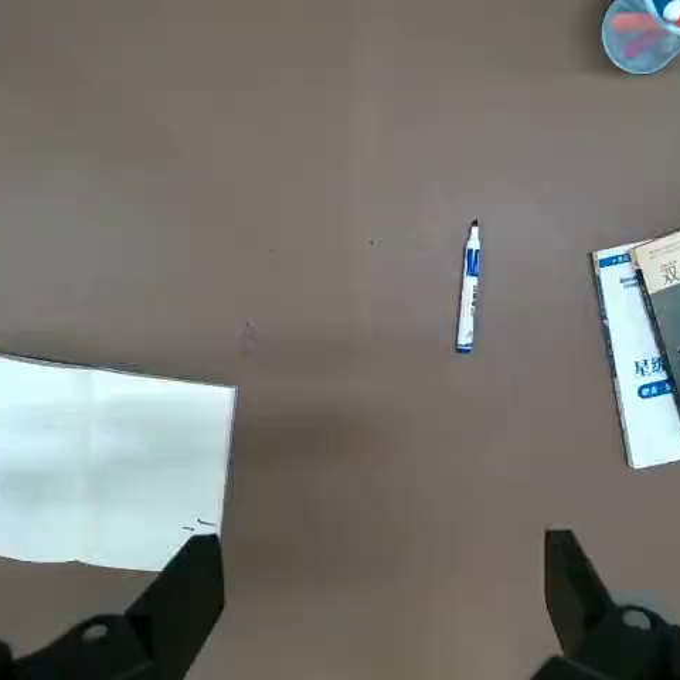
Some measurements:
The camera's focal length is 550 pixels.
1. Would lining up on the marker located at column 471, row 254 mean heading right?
Yes
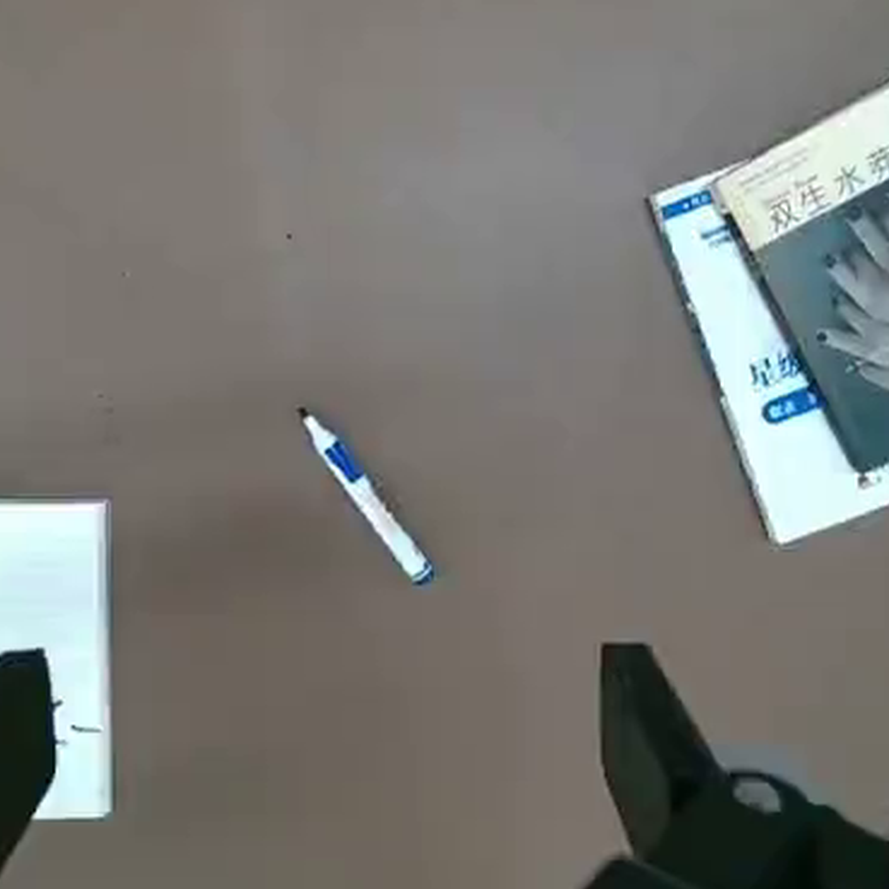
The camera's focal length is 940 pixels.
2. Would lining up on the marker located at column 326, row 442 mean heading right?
No
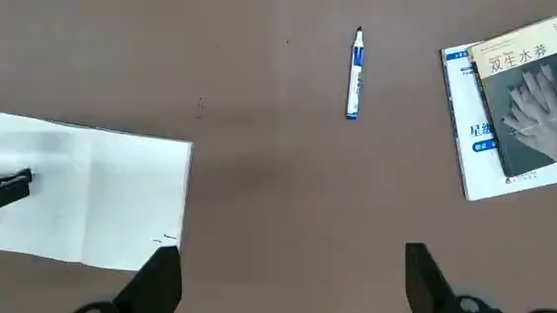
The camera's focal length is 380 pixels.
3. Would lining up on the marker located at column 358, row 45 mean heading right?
Yes
